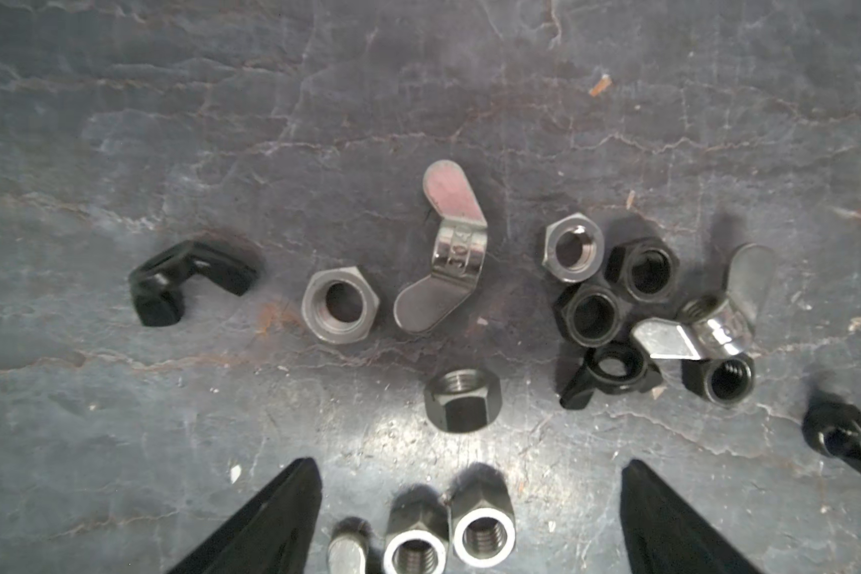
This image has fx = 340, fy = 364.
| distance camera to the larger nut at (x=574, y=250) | 12.4 centimeters |
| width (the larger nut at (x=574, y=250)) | 2.1 centimeters |
